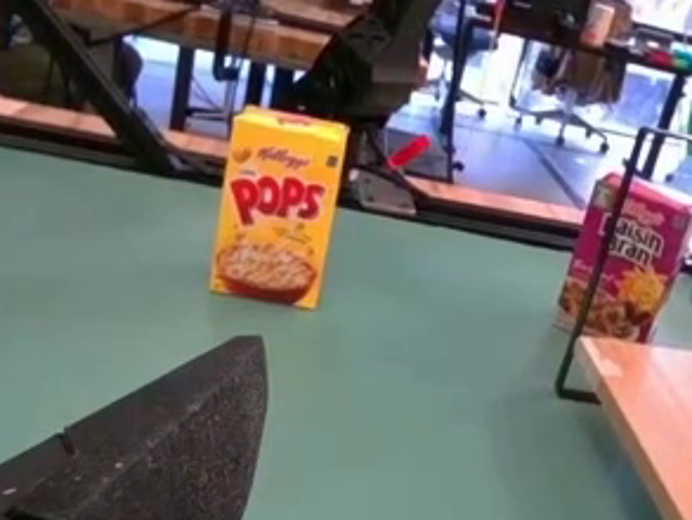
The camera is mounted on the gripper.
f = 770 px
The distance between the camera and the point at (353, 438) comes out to 45.5 centimetres.
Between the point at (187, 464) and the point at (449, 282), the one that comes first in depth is the point at (187, 464).
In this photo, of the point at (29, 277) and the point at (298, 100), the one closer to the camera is the point at (29, 277).
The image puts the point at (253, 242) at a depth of 56.3 centimetres.
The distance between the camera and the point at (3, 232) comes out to 63.2 centimetres.
